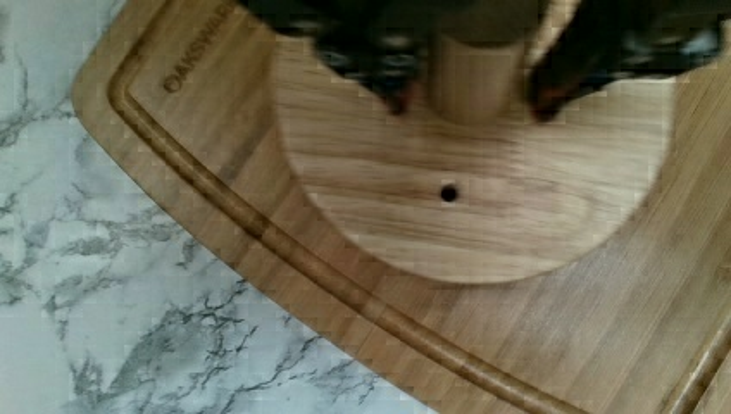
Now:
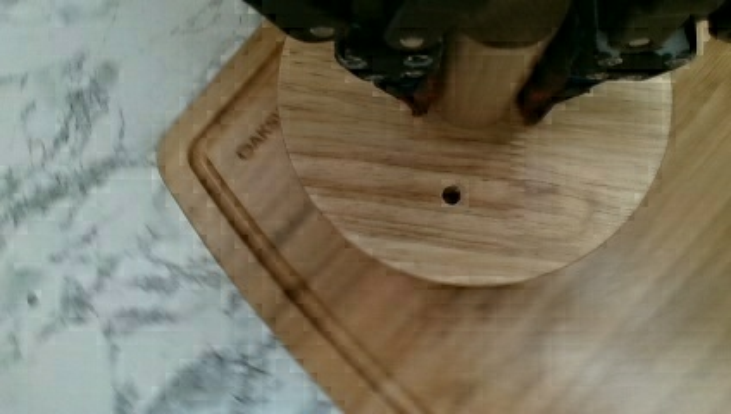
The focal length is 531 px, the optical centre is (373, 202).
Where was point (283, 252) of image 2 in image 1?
[235, 189]
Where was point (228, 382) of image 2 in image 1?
[197, 337]
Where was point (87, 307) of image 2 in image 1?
[20, 284]
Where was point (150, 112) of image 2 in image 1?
[55, 58]
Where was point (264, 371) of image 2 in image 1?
[235, 319]
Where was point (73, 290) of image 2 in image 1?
[1, 268]
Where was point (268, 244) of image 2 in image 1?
[217, 182]
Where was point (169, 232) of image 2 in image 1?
[101, 189]
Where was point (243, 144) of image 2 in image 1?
[169, 75]
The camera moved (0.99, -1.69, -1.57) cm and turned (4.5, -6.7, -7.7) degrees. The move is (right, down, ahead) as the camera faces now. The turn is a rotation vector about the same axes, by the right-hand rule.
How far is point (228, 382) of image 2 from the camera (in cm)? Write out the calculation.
Match in image 1: (197, 337)
Lens distortion: small
Corrected for the turn = (197, 337) rotated by (-4.5, 6.7, 7.7) degrees = (242, 356)
Disparity in y = 356 - 382 = -26 px
Pixels from centre = 356 - 202 = 154 px
Depth = (focal length * move down - pixels from centre * move ahead) / disparity = (531 * (-1.69) - 154 * (-1.57)) / (-26) = (-897.39 - (-241.78)) / (-26) = -655.61 / (-26) = 25.2 cm
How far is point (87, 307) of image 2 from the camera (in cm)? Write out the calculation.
Match in image 1: (20, 284)
Lens distortion: small
Corrected for the turn = (20, 284) rotated by (-4.5, 6.7, 7.7) degrees = (90, 278)
Disparity in y = 278 - 307 = -29 px
Pixels from centre = 278 - 202 = 76 px
Depth = (focal length * move down - pixels from centre * move ahead) / disparity = (531 * (-1.69) - 76 * (-1.57)) / (-29) = (-897.39 - (-119.32)) / (-29) = -778.07 / (-29) = 26.8 cm
